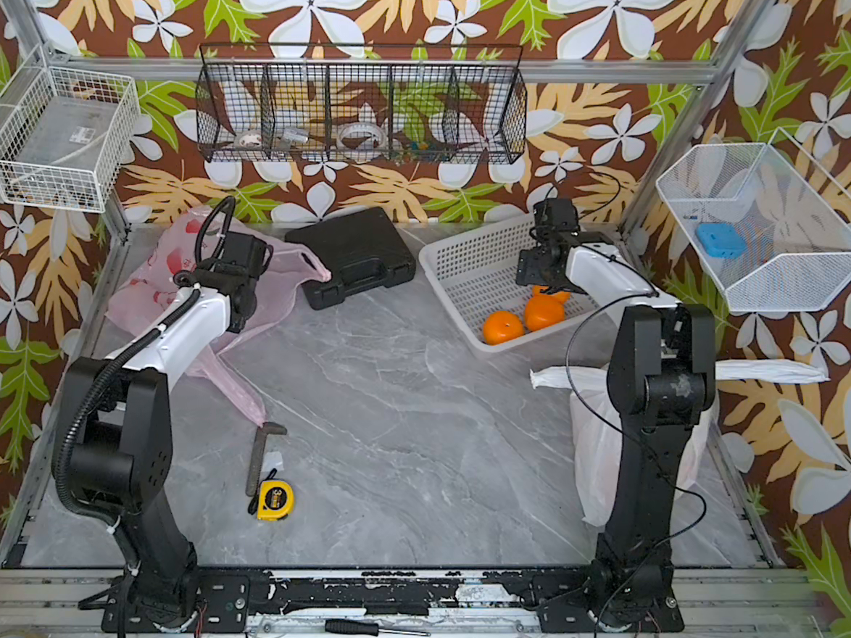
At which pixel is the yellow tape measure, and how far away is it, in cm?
(276, 502), 82.3 cm
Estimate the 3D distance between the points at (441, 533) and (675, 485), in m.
0.344
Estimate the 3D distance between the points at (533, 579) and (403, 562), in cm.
19.1
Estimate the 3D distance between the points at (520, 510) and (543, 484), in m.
0.061
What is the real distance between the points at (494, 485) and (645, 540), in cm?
25.9
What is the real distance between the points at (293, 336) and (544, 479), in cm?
51.1
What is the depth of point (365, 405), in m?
0.959
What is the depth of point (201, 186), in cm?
117.8
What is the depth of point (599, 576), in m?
0.672
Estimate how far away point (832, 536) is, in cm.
73.4
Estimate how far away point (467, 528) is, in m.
0.828
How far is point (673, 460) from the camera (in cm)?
61.3
